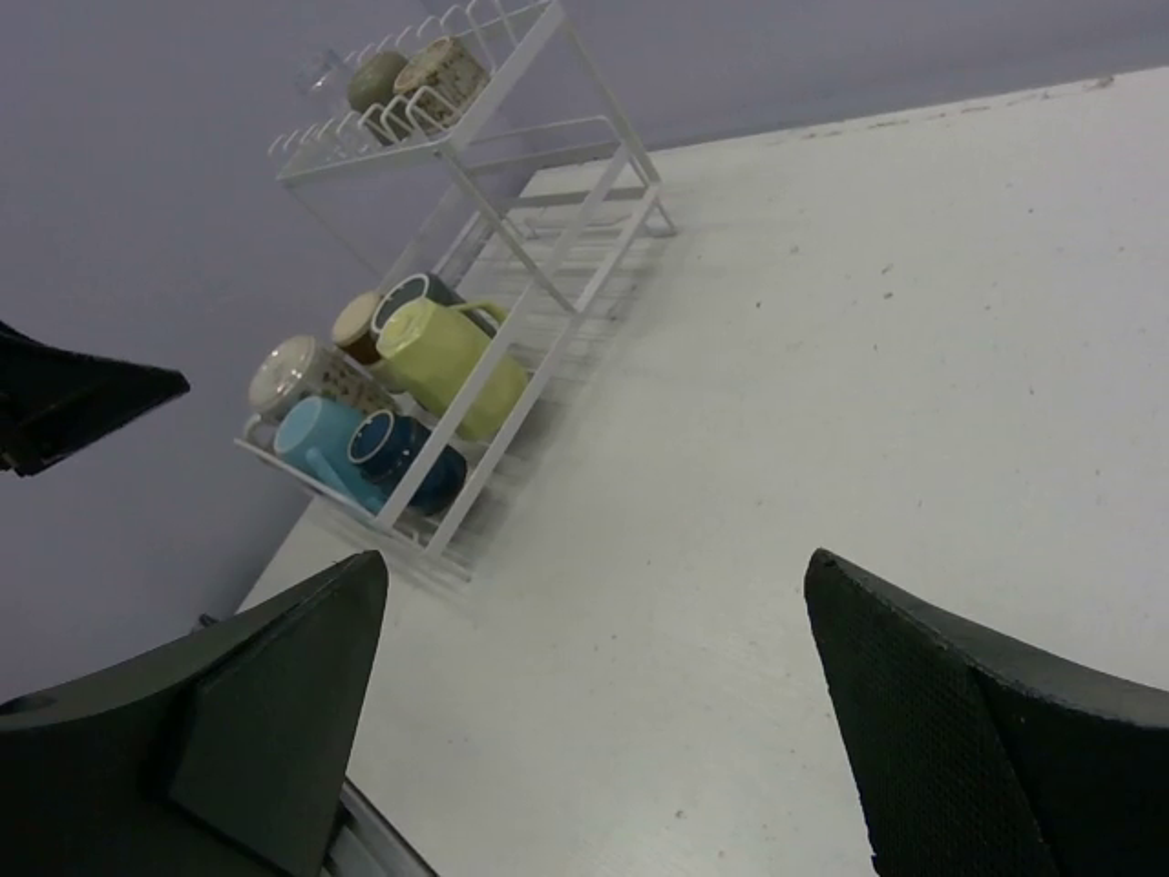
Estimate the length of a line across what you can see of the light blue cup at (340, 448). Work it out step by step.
Physical size ≈ 6.6 cm
Opposite edges: (322, 481), (361, 413)
Size in the image = sqrt((361 - 322)^2 + (481 - 413)^2) = 78 px
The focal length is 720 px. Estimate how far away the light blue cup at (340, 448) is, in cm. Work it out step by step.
Distance = focal length * physical size / size in the image = 720 * 6.6 / 78 = 60.9 cm
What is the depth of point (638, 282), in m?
0.691
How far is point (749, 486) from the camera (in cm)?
49.0
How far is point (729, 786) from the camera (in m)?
0.392
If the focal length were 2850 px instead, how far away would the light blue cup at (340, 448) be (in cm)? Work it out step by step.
Distance = focal length * physical size / size in the image = 2850 * 6.6 / 78 = 241.2 cm
